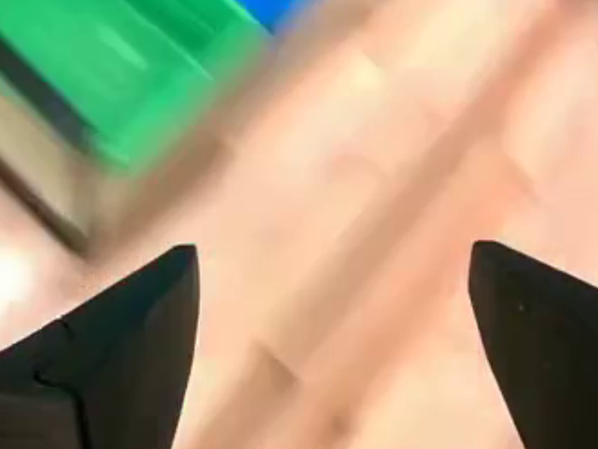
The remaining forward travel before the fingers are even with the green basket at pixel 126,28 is 26.8 centimeters.
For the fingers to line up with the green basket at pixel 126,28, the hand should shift 10.5 centimeters left.
